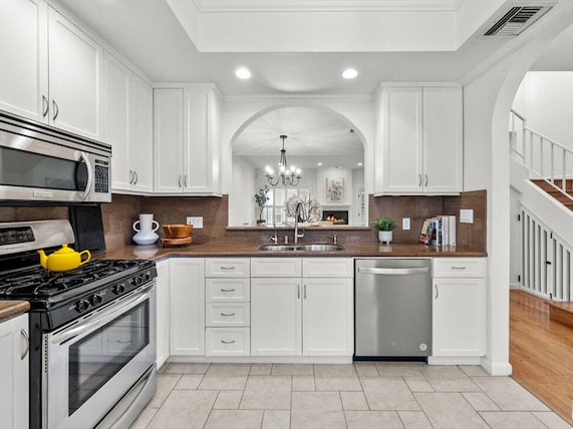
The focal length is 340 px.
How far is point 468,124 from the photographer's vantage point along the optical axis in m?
2.86

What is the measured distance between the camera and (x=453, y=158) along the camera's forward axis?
2.95 meters

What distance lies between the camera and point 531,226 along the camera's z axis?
15.5ft

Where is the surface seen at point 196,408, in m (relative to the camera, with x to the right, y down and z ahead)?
(-0.56, 1.22, 2.14)

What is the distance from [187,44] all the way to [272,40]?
23.6 inches

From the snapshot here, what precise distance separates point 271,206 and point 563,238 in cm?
802

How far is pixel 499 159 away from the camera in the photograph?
2.49m

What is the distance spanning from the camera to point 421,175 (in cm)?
298

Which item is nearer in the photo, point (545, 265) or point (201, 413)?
point (201, 413)

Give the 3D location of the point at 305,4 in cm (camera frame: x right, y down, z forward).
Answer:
(14, -150, 240)

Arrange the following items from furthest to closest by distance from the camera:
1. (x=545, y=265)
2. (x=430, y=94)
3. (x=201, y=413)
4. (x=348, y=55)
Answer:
(x=545, y=265)
(x=430, y=94)
(x=348, y=55)
(x=201, y=413)

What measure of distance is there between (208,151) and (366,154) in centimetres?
156

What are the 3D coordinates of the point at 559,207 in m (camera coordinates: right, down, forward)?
(3.62, -0.09, 4.33)

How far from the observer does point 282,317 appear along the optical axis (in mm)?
2677

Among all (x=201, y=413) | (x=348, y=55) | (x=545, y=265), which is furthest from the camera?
(x=545, y=265)

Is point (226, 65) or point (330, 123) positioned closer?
point (226, 65)

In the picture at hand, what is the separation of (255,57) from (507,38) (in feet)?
5.78

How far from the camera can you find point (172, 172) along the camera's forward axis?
10.1 feet

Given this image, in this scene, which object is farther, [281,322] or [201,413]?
[281,322]

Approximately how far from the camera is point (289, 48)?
2427 millimetres

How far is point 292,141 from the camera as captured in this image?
701cm

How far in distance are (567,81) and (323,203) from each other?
260 inches

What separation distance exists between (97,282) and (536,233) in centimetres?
538
